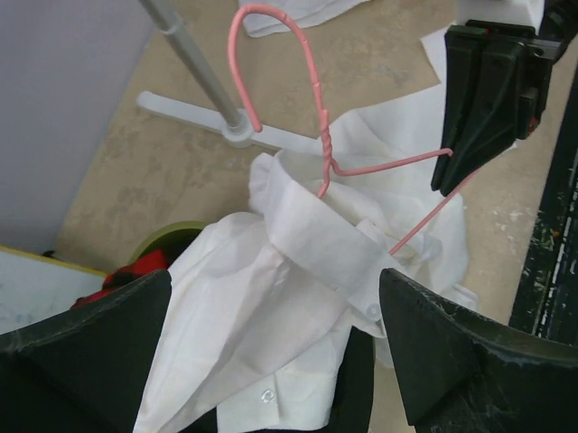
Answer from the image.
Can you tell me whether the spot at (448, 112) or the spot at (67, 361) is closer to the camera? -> spot at (67, 361)
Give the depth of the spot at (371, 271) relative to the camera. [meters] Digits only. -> 0.249
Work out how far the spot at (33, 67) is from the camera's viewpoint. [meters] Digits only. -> 0.473
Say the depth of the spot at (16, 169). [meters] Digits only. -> 0.491
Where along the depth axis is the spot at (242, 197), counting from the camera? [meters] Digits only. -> 0.559
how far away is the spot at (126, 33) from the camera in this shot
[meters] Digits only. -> 0.594
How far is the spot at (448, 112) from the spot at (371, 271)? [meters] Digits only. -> 0.154
